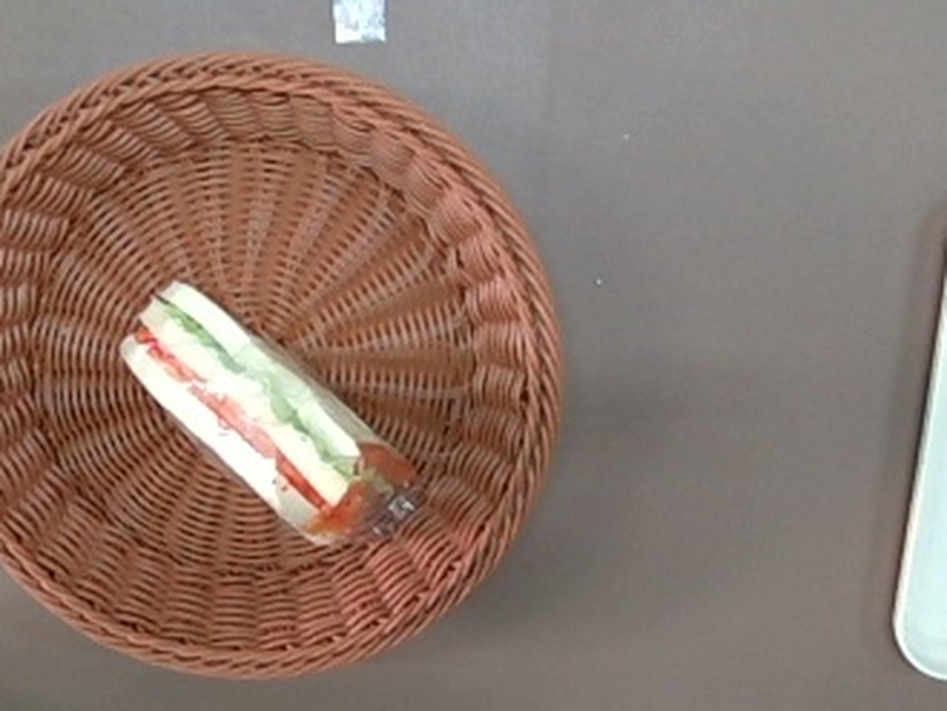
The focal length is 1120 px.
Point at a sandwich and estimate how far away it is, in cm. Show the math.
Pixel: (222, 379)
Edges: (227, 465), (309, 373)
Apparent size = sqrt((309 - 227)^2 + (465 - 373)^2) = 123 px
Physical size ≈ 5.3 cm
Distance = focal length * physical size / apparent size = 1120 * 5.3 / 123 = 48.3 cm
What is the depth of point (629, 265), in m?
0.560
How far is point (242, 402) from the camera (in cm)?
48.3
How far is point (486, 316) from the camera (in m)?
0.535
